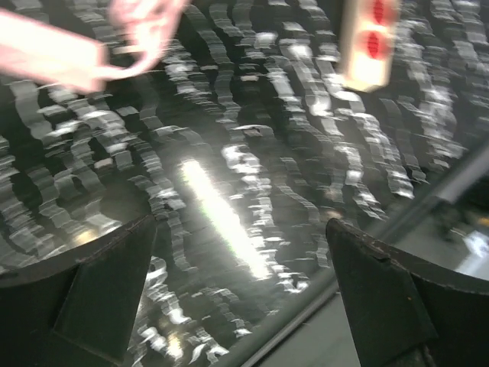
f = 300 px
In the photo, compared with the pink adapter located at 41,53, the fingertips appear lower.
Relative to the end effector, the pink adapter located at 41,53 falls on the left.
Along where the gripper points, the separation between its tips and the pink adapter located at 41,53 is 0.162 m.
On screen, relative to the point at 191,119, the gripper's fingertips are lower.
